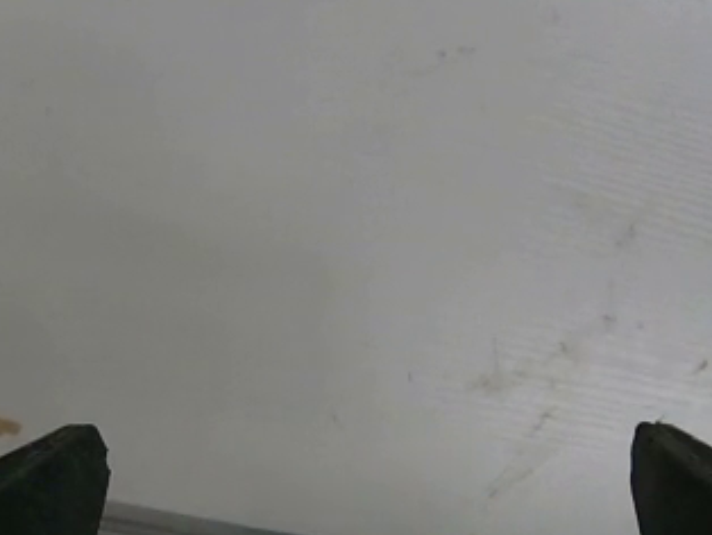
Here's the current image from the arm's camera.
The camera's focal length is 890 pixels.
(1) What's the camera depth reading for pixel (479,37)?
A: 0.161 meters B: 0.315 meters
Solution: B
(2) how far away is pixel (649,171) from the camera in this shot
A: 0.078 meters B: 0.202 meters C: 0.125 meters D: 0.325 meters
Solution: D
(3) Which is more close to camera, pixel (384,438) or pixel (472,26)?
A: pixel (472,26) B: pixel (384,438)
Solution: A
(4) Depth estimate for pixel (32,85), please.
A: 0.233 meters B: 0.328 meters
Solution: B
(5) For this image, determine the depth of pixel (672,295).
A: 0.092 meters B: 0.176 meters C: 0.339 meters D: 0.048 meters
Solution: C
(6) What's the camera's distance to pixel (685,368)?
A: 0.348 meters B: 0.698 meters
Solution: A
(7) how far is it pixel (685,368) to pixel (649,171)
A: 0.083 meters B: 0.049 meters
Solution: A
